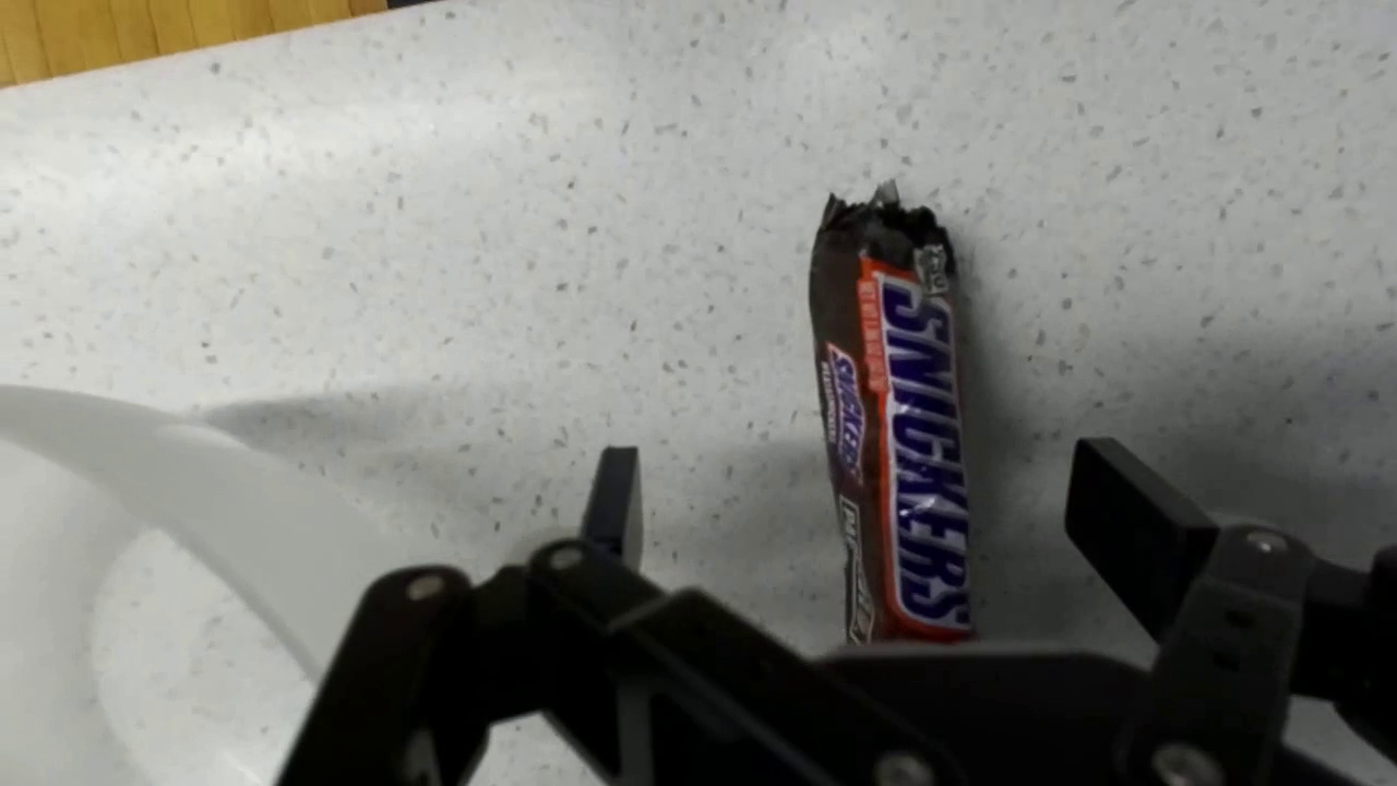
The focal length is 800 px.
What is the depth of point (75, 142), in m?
0.212
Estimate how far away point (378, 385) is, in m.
0.212
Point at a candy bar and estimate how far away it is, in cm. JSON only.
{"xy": [911, 416], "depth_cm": 16.5}
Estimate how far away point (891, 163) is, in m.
0.187
